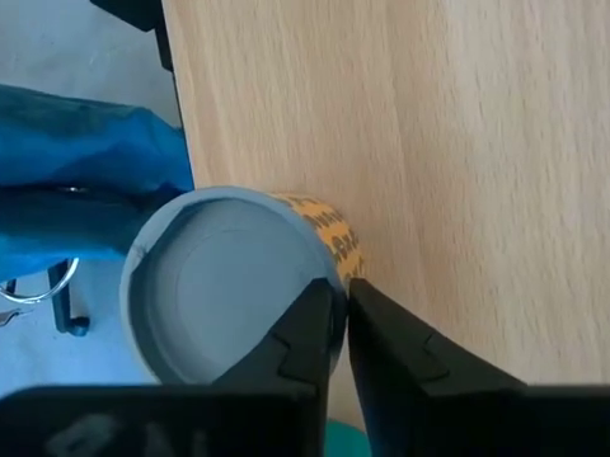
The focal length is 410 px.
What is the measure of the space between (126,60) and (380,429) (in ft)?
4.484

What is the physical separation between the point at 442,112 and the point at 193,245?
9.5cm

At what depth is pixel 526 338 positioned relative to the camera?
0.138m

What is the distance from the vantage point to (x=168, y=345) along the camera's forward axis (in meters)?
0.126

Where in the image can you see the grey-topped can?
[323,274]

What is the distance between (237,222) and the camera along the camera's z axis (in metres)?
0.118

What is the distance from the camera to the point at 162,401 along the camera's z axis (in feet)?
0.109

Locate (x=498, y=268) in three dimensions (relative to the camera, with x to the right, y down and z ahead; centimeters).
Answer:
(6.6, 1.4, 14.0)

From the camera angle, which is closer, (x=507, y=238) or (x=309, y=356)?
(x=309, y=356)

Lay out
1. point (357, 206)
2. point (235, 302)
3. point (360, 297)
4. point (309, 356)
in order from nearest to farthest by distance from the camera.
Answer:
point (309, 356)
point (360, 297)
point (235, 302)
point (357, 206)

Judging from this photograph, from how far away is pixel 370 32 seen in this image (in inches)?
5.85

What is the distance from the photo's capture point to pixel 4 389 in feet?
5.001

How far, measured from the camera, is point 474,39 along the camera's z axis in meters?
0.137

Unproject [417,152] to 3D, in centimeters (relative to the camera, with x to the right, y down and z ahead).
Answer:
(4.0, -2.7, 14.6)

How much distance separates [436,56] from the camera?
0.465 ft

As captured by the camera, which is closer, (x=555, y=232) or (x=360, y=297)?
(x=360, y=297)

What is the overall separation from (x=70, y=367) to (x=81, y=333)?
7.15 inches

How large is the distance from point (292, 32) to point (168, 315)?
114 millimetres
